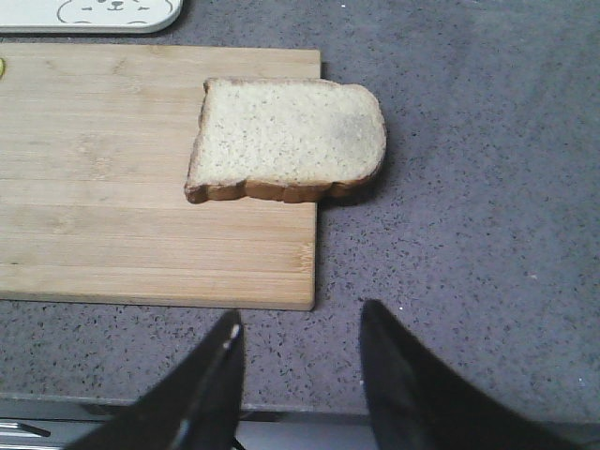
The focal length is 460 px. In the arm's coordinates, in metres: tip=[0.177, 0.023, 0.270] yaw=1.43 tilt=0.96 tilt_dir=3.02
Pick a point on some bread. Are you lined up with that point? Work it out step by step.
Bread: pixel (292, 141)
Where the gripper would land, going straight down: (319, 443)
Offset right in the image ≈ -0.012 m
Offset up in the image ≈ 0.191 m
Image right, in the arm's axes = (cos(yaw), sin(yaw)) = (cos(1.43), sin(1.43)) = (0.140, 0.990)
Image up, in the arm's axes = (-sin(yaw), cos(yaw)) = (-0.990, 0.140)
Move = offset right * image right + offset up * image up = -0.012 * (0.140, 0.990) + 0.191 * (-0.990, 0.140) = (-0.191, 0.015) m
Target = tip + move = (0.177, 0.023) + (-0.191, 0.015) = (-0.014, 0.038) m
Length of the move = sqrt((-0.191)^2 + 0.015^2) = 0.192 m
Lined up (within 0.02 m)? 0.192 >= 0.02, so no
